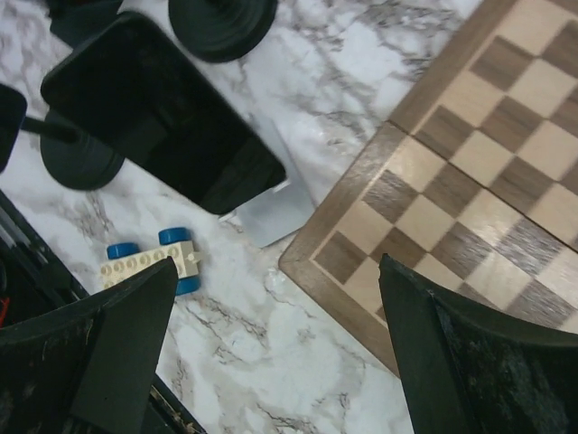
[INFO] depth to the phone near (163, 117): 20 centimetres.
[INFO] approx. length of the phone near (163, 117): 15 centimetres.
